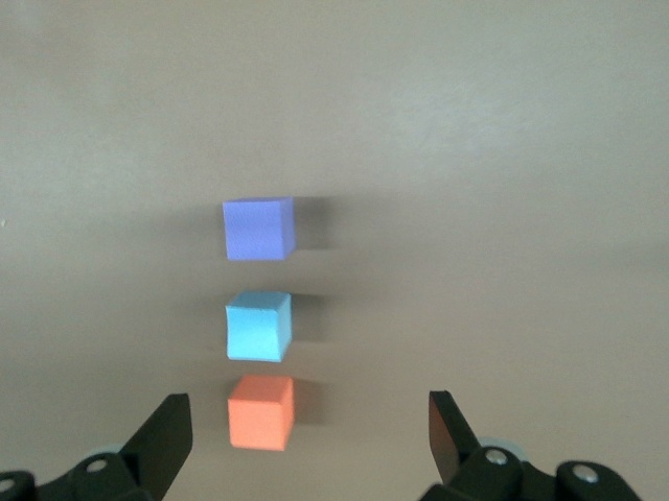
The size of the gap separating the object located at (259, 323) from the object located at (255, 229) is 2 in.
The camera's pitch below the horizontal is 76°.
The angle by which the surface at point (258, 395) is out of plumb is 1°.
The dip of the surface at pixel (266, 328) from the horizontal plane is 4°.
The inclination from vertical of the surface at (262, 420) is 88°.
